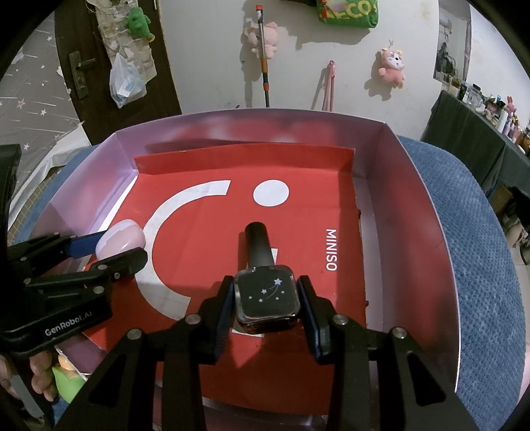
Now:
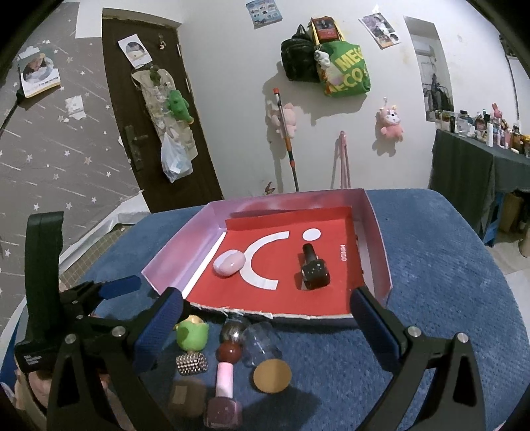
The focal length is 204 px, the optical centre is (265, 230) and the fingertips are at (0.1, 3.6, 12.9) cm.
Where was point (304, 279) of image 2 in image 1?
[240, 317]
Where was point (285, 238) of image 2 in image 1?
[222, 194]
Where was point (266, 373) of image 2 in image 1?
out of view
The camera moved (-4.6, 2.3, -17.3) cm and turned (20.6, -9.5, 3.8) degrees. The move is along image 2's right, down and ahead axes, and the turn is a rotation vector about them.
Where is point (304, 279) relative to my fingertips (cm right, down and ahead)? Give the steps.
Match in image 1: (240, 317)
Lens distortion: small
Corrected for the turn = (240, 317) rotated by (-20.6, 9.5, -3.8) degrees = (282, 425)
Shift in y = 425 - 279 = 146 px
Pixels from centre = 425 - 230 = 195 px
Depth = (focal length * move down - pixels from centre * move ahead) / shift = (204 * 2.3 - 195 * (-17.3)) / 146 = (469.2 - (-3373.5)) / 146 = 3842.7 / 146 = 26.3 cm
Right of the camera ~ 5.1 cm
Down from the camera ~ 6.6 cm
Offset = (right, down, depth) - fingertips = (5.1, 6.6, 26.3) - (0.1, 3.6, 12.9) = (5.0, 3.0, 13.4) cm
Between the fingers? no
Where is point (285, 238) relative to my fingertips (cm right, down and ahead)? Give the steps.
Match in image 1: (222, 194)
Lens distortion: small
Corrected for the turn = (222, 194) rotated by (-20.6, 9.5, -3.8) degrees = (257, 270)
Shift in y = 270 - 238 = 32 px
Pixels from centre = 270 - 230 = 40 px
Depth = (focal length * move down - pixels from centre * move ahead) / shift = (204 * 2.3 - 40 * (-17.3)) / 32 = (469.2 - (-692)) / 32 = 1161.2 / 32 = 36.3 cm
Right of the camera = (x - centre x) * depth / focal length = (285 - 265) * 36.3 / 204 = 3.6 cm
Down from the camera = (y - centre y) * depth / focal length = (238 - 230) * 36.3 / 204 = 1.4 cm
Offset = (right, down, depth) - fingertips = (3.6, 1.4, 36.3) - (0.1, 3.6, 12.9) = (3.5, -2.2, 23.4) cm
Between the fingers? no
